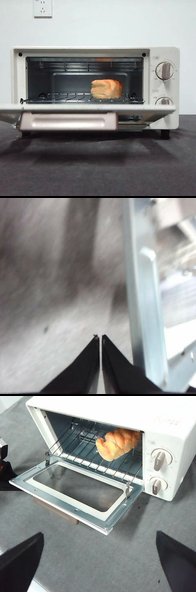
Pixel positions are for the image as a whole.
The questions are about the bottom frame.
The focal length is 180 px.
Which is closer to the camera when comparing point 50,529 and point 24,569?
point 24,569

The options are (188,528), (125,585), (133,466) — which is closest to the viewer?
(125,585)

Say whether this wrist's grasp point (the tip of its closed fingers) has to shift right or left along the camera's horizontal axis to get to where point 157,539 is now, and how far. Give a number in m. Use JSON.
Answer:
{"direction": "right", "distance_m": 0.036}

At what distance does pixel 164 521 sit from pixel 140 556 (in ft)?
0.312

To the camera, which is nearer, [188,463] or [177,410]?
[177,410]

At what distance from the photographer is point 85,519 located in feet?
1.155

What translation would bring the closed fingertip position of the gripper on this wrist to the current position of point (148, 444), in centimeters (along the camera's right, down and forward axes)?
(8.5, -11.5, 19.0)

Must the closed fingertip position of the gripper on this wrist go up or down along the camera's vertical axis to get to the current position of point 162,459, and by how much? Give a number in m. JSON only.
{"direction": "up", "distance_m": 0.087}

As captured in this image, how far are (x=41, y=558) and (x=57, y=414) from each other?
0.363 m

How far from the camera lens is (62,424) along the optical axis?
20.26 inches

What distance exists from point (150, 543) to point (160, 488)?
0.384 ft

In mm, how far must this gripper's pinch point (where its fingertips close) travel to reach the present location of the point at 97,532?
311

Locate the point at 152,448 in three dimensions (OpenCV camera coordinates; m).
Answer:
(0.094, -0.078, 0.316)

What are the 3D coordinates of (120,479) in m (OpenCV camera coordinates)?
(0.056, -0.037, 0.459)

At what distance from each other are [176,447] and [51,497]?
267 millimetres

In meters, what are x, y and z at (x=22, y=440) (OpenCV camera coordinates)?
(-0.284, -0.206, 0.704)

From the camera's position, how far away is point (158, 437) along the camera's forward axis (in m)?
0.292

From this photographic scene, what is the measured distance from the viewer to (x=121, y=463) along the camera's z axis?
51.1 cm

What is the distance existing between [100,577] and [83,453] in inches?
13.22

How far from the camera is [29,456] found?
2.096 ft

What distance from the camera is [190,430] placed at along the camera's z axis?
275 millimetres

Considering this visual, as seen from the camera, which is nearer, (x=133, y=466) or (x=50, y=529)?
(x=50, y=529)

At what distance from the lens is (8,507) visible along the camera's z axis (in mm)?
525

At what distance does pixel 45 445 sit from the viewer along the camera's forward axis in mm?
658

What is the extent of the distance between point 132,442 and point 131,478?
0.082m

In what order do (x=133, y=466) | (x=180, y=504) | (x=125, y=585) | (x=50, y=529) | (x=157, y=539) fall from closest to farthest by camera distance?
(x=157, y=539) → (x=125, y=585) → (x=180, y=504) → (x=50, y=529) → (x=133, y=466)

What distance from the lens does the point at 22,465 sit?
619 millimetres
